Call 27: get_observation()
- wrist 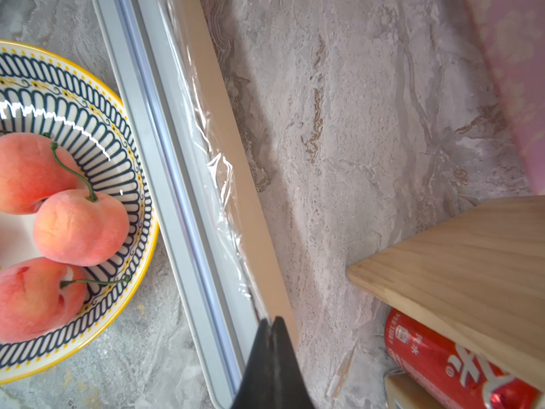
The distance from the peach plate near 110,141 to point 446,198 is three hundred thirty-seven millimetres.
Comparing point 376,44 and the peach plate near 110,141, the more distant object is point 376,44.
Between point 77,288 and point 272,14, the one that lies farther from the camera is point 272,14.
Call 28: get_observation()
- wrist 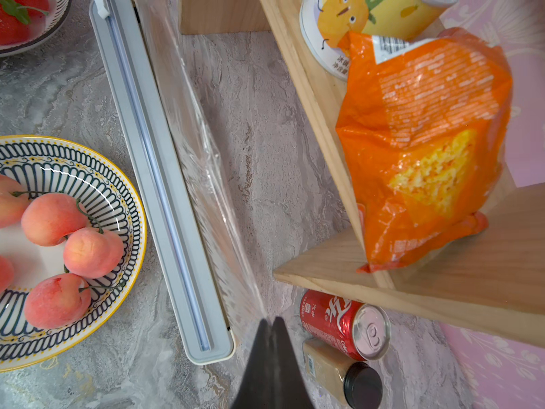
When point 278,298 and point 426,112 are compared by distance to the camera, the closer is point 426,112.
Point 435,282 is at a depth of one hundred forty-one millimetres.
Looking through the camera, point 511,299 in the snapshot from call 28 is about one hundred six millimetres away.
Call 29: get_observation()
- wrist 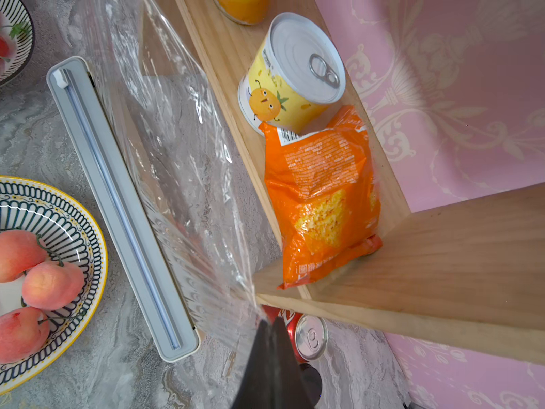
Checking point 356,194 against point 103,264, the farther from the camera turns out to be point 103,264.
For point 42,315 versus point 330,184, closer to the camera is point 330,184.
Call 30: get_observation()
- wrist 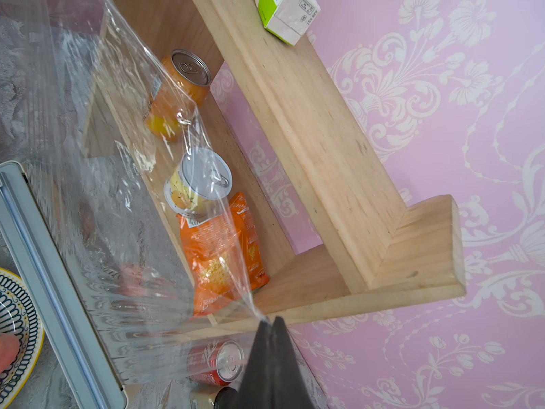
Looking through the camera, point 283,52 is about two hundred forty millimetres away.
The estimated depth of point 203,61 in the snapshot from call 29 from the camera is two hundred sixteen millimetres.
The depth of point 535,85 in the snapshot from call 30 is two hundred seventy-four millimetres.
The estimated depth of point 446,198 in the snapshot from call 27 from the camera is two hundred sixty millimetres.
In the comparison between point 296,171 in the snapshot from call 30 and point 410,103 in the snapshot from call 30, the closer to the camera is point 296,171 in the snapshot from call 30.
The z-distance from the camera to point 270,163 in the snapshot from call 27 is two hundred nineteen millimetres.
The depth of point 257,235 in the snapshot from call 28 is three hundred forty-six millimetres.
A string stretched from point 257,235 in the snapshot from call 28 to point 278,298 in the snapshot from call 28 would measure ninety-one millimetres.
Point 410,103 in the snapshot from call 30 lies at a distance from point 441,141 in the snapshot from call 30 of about sixty-eight millimetres.
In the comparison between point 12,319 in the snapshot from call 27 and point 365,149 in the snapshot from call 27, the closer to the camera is point 12,319 in the snapshot from call 27.
